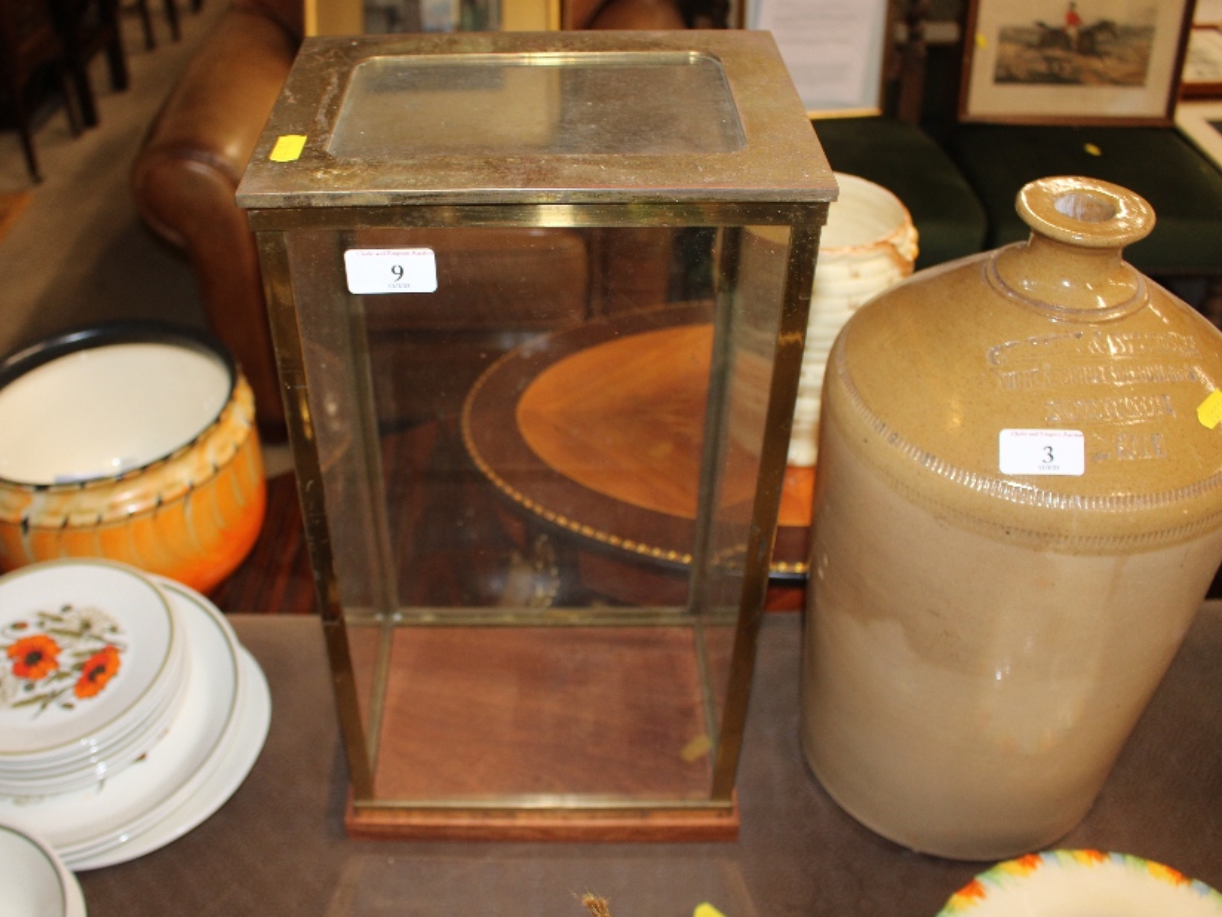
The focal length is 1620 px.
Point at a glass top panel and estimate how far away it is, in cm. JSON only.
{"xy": [537, 106], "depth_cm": 92.3}
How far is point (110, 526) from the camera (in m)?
1.143
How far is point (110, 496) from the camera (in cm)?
114.1
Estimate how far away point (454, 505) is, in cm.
121.7
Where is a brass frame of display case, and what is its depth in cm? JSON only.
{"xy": [547, 204], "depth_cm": 82.9}
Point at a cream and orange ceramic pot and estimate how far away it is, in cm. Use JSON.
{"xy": [1015, 528], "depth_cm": 85.7}
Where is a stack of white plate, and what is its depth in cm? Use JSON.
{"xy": [76, 711], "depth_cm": 103.3}
